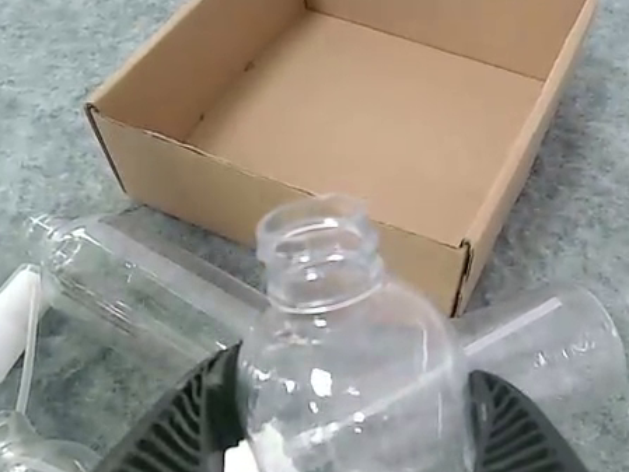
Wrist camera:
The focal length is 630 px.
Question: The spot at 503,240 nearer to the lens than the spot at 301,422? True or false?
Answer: false

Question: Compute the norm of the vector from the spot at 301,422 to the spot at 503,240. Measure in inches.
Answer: About 6.5 inches, straight-line.

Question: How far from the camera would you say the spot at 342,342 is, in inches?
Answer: I'd say 5.0 inches.

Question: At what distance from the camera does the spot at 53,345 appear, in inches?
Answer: About 9.9 inches from the camera.

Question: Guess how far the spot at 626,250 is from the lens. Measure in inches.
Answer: I'd estimate 9.9 inches.

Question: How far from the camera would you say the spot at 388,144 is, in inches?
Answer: That's 12.3 inches.

